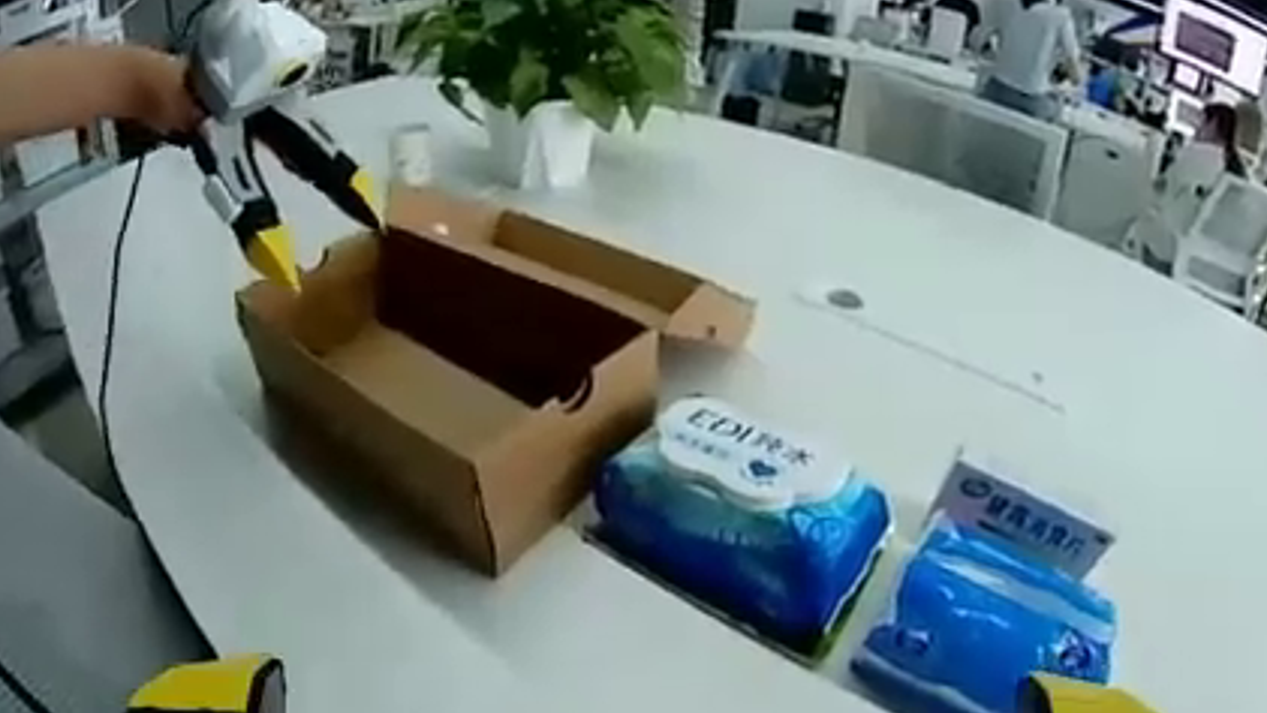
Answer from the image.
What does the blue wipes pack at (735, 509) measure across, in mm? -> Around 101 millimetres across.
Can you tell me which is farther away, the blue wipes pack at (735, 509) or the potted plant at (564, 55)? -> It's the potted plant.
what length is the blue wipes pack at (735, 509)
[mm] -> It measures roughly 144 millimetres.
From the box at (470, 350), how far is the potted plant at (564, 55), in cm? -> Approximately 43.1 centimetres.
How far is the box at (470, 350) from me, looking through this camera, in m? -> Somewhere near 0.496 metres.
